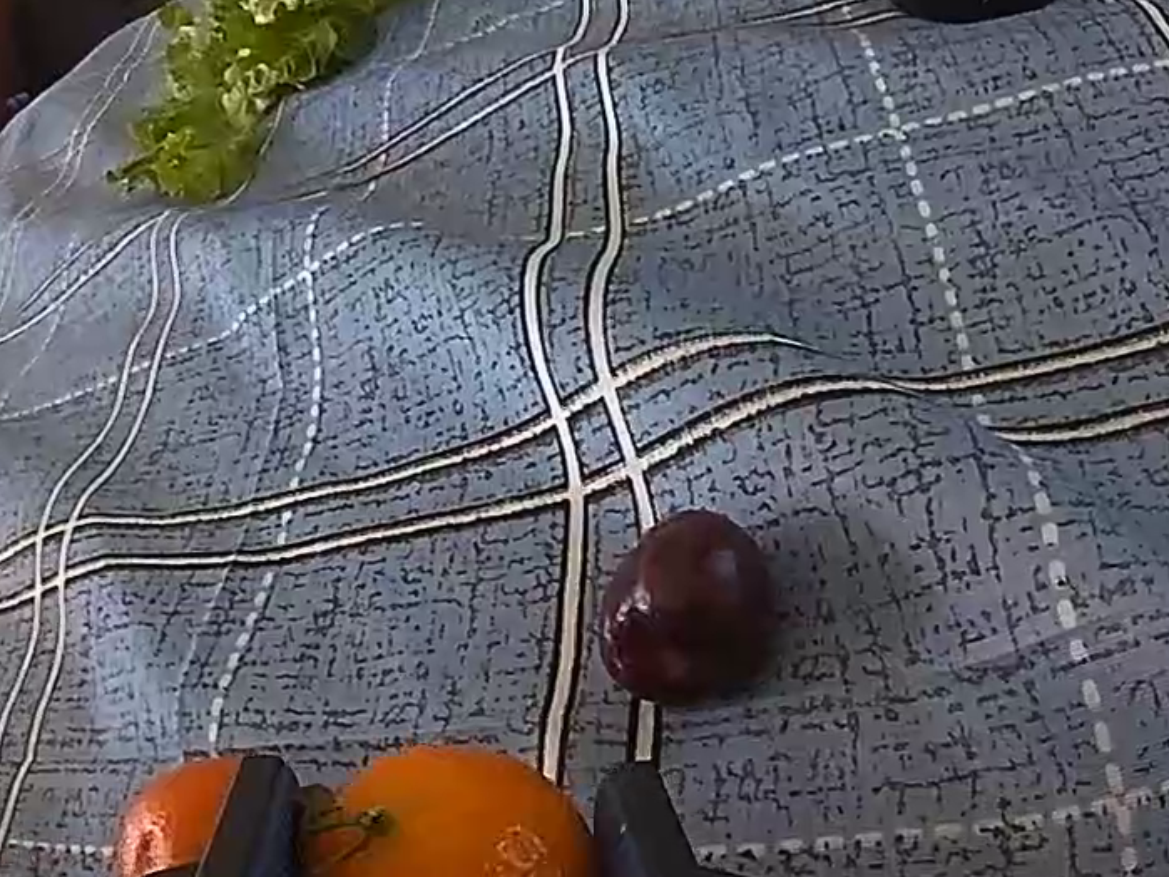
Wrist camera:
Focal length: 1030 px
Question: Please report the distance between the lens and the dark purple fruit located at (x=689, y=615).
Answer: ~14.0 cm

Question: Can I get the width of the dark purple fruit located at (x=689, y=615)?
Answer: ~2.5 cm

